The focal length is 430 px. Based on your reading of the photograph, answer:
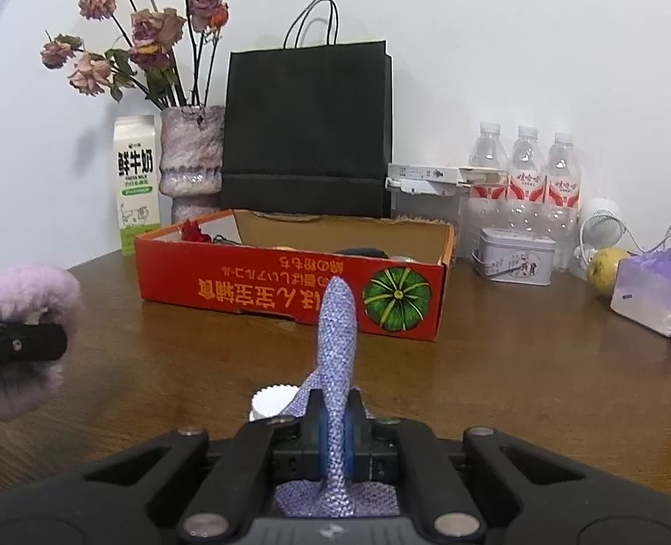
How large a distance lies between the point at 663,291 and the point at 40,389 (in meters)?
0.56

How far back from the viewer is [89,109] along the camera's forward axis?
0.78 m

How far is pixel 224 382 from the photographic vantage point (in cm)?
29.1

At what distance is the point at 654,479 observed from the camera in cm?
17.5

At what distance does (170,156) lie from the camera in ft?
2.06

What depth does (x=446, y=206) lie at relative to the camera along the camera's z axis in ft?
1.89

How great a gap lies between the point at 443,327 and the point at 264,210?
0.35m

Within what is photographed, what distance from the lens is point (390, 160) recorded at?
1.998 feet

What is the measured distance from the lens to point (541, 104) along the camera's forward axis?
0.59 metres

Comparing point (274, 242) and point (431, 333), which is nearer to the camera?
point (431, 333)

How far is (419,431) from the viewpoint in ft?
0.30

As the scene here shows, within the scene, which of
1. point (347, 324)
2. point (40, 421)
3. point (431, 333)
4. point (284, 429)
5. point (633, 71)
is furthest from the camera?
point (633, 71)

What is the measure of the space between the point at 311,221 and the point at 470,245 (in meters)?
0.25

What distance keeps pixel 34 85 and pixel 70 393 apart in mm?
966

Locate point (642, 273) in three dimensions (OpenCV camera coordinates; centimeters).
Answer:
(35.3, -0.5, 39.8)

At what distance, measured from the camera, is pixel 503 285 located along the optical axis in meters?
0.53

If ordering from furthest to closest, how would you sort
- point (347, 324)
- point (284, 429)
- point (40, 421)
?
point (40, 421) > point (347, 324) > point (284, 429)

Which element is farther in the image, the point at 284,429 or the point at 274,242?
the point at 274,242

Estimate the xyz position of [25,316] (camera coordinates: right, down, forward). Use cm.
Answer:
(-15.0, 1.9, 16.6)

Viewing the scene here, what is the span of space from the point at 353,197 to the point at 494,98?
29.1cm

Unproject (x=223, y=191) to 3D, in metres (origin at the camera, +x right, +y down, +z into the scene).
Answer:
(-0.173, -0.126, 0.640)

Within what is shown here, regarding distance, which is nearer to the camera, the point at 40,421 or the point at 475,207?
the point at 40,421
